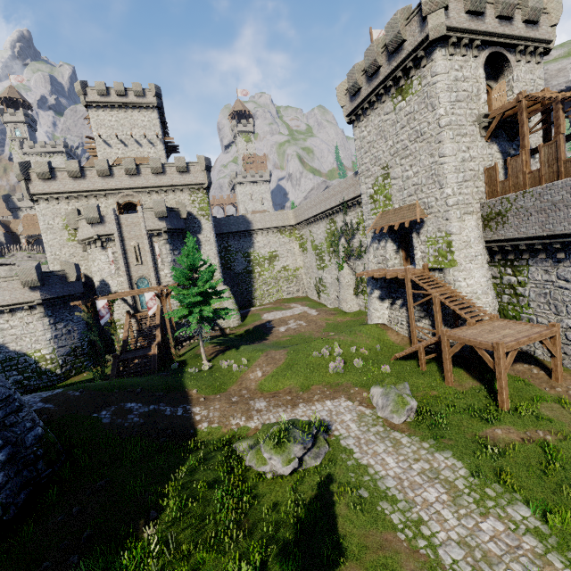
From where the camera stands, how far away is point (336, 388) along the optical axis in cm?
1833

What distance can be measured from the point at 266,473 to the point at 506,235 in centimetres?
1872

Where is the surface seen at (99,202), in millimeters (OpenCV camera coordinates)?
(-22866, -10144, 35094)

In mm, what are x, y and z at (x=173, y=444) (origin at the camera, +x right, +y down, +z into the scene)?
(-5518, 7849, 14070)

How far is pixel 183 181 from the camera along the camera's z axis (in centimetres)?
3766

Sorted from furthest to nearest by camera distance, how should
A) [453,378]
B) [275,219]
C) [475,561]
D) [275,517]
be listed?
[275,219] → [453,378] → [275,517] → [475,561]

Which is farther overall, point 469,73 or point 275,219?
point 275,219

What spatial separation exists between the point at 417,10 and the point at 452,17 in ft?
7.28

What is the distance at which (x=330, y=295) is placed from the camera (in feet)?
143

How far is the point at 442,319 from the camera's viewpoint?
20234 millimetres

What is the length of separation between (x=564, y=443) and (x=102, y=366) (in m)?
29.7

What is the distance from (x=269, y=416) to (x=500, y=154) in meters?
22.8

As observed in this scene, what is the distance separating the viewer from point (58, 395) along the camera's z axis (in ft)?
55.6

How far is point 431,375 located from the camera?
1753 centimetres

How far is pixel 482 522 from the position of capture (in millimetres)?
8688

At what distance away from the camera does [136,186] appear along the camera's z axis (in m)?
35.9

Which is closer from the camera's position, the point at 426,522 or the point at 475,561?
the point at 475,561

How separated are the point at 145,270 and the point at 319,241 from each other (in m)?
24.6

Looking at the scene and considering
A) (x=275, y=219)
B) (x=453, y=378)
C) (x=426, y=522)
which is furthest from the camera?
(x=275, y=219)

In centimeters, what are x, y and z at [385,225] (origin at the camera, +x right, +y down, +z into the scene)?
(823, -494, 2342)

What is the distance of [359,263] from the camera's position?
34875mm

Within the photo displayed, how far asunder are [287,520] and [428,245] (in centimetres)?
1860

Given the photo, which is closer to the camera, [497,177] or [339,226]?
[497,177]
